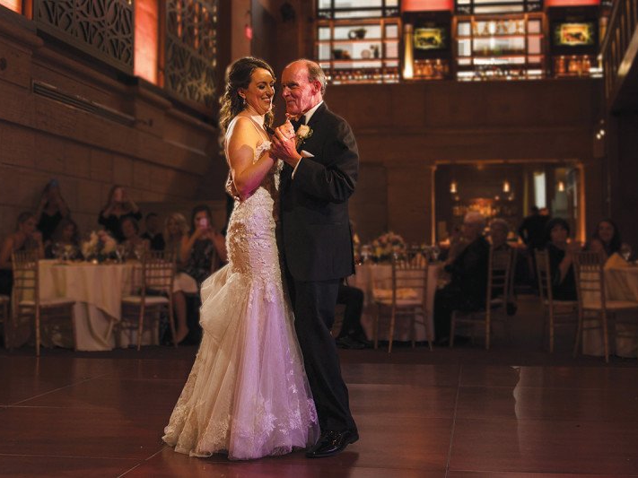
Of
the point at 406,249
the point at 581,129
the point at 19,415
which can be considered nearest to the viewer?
the point at 19,415

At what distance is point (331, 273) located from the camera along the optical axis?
10.7ft

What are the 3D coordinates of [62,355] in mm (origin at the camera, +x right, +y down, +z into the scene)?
(-2098, 954, 6988)

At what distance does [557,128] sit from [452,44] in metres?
3.42

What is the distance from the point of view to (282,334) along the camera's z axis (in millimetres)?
3332

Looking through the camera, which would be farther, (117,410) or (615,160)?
(615,160)

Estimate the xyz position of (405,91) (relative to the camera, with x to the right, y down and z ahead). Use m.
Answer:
(1.68, -2.88, 16.73)

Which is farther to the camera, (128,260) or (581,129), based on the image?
(581,129)

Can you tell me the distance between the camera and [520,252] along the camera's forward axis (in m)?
10.9

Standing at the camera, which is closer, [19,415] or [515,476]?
[515,476]

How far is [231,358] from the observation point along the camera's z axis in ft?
10.8

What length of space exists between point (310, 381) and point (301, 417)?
145 mm

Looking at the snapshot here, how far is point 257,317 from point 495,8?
55.1ft

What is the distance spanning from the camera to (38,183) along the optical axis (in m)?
9.68

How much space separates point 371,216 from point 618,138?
4.77m

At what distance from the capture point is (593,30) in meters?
18.3

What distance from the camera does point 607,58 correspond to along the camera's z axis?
15322 mm

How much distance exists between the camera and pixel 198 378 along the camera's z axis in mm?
3448

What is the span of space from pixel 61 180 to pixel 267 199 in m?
7.46

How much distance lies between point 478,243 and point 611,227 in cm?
115

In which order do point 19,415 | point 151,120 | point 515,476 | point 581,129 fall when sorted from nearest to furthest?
1. point 515,476
2. point 19,415
3. point 151,120
4. point 581,129

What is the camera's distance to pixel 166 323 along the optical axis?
8120 mm

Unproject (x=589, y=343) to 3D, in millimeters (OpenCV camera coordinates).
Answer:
(2247, 871, 7156)
